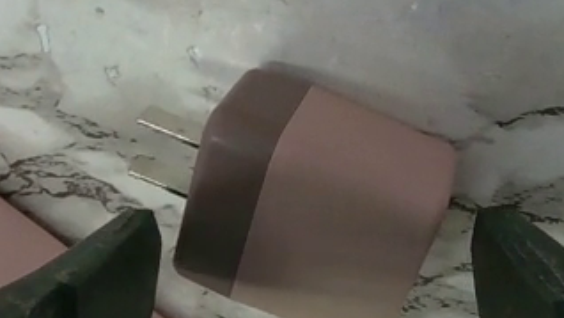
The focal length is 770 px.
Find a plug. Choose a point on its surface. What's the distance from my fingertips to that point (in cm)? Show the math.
Where the fingertips would meet: pixel (317, 225), depth ≈ 14.9 cm
Plug: pixel (318, 185), depth ≈ 13.4 cm
Ahead = object depth - fingertip depth = 13.4 - 14.9 = -1.5 cm
Right of the fingertips ≈ 0.1 cm
Down from the fingertips ≈ -0.9 cm
Straight-line distance = √(ahead² + right² + down²) = √((-1.5)² + 0.1² + (-0.9)²) = 1.8 cm
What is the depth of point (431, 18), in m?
0.143
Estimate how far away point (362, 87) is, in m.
0.153
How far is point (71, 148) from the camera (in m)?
0.180
